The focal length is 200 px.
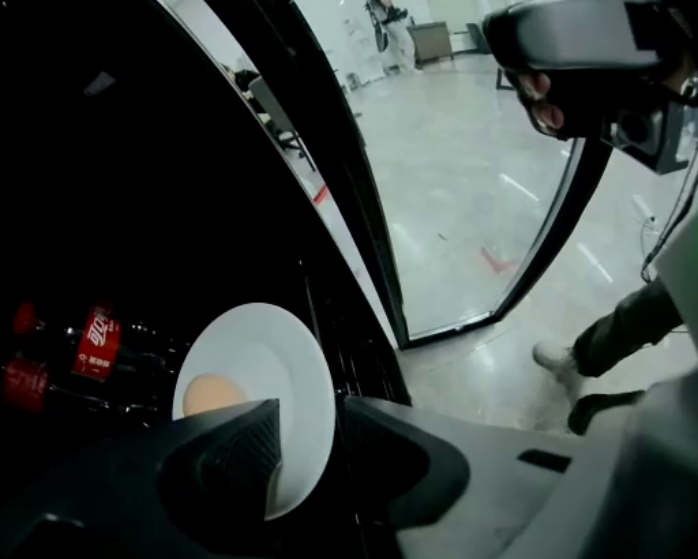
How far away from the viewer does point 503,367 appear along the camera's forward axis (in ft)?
2.041

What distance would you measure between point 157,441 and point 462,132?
2.140 metres

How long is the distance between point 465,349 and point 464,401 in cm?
18.1

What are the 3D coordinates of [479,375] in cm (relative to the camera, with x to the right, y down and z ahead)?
(46.4, 32.3, 63.0)

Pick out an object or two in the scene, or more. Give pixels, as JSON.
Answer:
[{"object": "egg", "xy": [214, 397]}, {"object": "white plate", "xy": [269, 359]}]

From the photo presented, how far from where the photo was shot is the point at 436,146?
1.400 m

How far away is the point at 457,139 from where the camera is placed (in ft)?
4.594

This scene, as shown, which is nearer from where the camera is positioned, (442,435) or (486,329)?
(442,435)

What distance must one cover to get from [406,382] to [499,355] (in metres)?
0.355

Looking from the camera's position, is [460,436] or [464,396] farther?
[464,396]

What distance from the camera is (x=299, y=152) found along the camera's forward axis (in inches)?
80.94

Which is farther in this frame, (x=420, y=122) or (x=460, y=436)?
(x=420, y=122)

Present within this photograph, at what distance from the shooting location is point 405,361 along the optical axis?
0.706 metres

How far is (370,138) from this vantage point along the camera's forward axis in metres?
1.706

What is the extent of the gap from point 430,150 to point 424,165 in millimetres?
226

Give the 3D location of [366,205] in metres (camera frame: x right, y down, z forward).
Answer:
(0.017, -0.072, 0.197)

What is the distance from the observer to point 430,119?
5.557ft

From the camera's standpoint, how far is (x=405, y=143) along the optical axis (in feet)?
4.970
